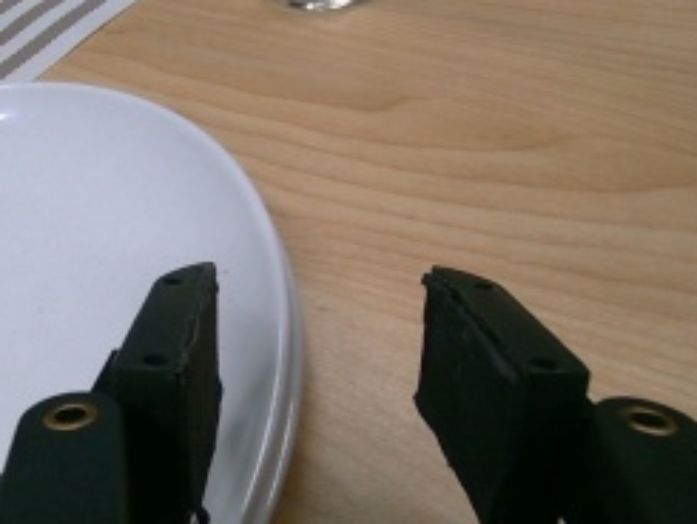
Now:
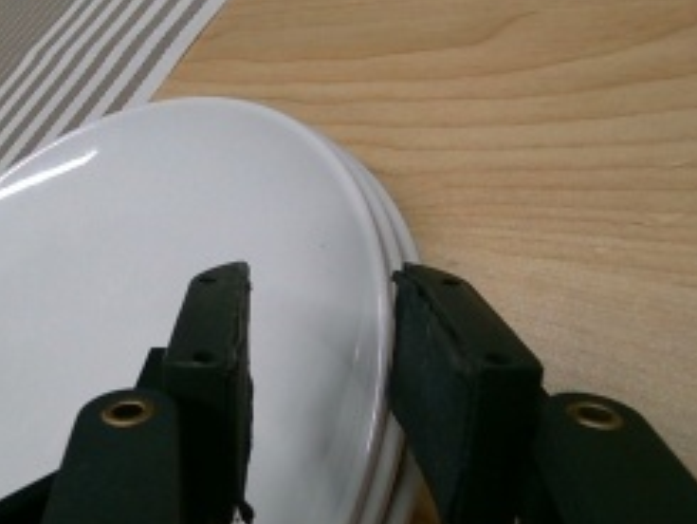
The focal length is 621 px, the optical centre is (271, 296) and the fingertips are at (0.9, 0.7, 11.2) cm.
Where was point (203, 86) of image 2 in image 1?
[101, 79]
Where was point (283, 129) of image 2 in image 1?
[195, 141]
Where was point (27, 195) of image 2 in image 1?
out of view
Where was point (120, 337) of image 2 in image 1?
out of view
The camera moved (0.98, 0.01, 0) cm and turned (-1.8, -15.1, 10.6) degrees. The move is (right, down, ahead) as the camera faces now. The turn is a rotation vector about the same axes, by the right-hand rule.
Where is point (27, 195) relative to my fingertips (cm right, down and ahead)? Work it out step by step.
Same point in image 1: out of view, so can't triangulate
Depth by eye ≈ 23.2 cm
Right of the camera = (x - centre x) · depth / focal length = (27 - 271) · 23.2 / 621 = -9.1 cm
Down from the camera = (y - centre y) · depth / focal length = (195 - 296) · 23.2 / 621 = -3.8 cm
From the fingertips = (right, down, depth) - fingertips = (-9.1, -3.8, 23.2) - (0.9, 0.7, 11.2) = (-10.0, -4.5, 12.0) cm
Between the fingers? no
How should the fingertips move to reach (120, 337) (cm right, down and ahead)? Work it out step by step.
Same point in image 1: out of view, so can't triangulate
Depth by eye ≈ 19.2 cm
Right of the camera = (x - centre x) · depth / focal length = (120 - 271) · 19.2 / 621 = -4.7 cm
Down from the camera = (y - centre y) · depth / focal length = (337 - 296) · 19.2 / 621 = 1.3 cm
From the fingertips = (right, down, depth) - fingertips = (-4.7, 1.3, 19.2) - (0.9, 0.7, 11.2) = (-5.6, 0.6, 8.0) cm
Between the fingers? no
